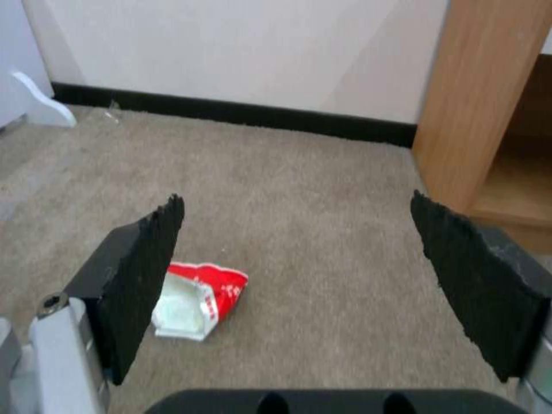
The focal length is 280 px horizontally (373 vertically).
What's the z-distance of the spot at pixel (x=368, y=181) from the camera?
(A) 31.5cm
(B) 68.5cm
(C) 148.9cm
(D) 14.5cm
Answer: B
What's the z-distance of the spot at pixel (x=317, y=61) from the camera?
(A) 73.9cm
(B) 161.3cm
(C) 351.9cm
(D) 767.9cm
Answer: A
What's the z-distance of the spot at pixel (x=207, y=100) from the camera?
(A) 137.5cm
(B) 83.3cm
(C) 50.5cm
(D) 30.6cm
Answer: B
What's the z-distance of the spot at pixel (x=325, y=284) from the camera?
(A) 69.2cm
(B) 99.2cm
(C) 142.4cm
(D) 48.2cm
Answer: D
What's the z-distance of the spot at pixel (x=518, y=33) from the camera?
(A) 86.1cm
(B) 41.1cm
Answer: B
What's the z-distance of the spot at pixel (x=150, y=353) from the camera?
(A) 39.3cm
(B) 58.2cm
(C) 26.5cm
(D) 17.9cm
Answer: A
